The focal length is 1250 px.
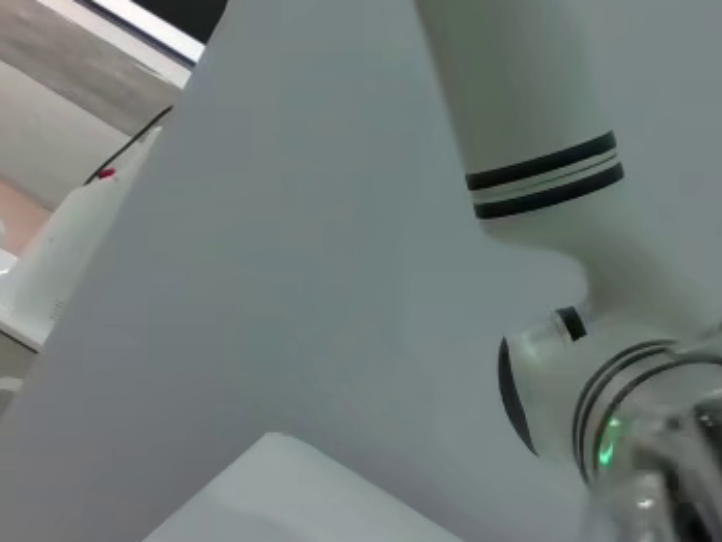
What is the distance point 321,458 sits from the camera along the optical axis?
2.596 feet

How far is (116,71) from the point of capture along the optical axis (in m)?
3.47

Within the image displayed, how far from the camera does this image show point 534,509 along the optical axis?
30.82 inches

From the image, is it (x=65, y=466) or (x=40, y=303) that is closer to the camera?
(x=65, y=466)

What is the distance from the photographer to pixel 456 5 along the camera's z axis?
44.2cm

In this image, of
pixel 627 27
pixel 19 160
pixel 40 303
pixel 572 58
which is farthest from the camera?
pixel 19 160

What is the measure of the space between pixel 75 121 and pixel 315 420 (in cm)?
274.6

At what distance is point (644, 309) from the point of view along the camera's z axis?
1.547 ft

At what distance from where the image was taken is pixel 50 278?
1.92 metres

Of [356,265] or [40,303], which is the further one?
[40,303]

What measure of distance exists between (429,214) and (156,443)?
23.7cm

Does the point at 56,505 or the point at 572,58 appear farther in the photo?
the point at 56,505

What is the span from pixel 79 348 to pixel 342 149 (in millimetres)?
219

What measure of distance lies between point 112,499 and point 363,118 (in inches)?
11.91

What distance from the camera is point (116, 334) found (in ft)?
2.71

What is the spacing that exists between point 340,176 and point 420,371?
0.13 m

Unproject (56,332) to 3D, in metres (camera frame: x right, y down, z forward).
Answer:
(-0.199, 0.040, 0.835)

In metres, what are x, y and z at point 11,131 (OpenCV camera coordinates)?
(-0.924, -0.371, 3.398)

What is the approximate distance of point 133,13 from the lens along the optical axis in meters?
3.50

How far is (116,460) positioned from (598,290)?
451 mm

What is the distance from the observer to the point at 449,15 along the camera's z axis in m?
0.44

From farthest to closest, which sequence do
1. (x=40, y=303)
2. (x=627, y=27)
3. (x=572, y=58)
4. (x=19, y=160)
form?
1. (x=19, y=160)
2. (x=40, y=303)
3. (x=627, y=27)
4. (x=572, y=58)

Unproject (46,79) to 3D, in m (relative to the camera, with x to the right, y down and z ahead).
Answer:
(-0.844, -0.516, 3.444)
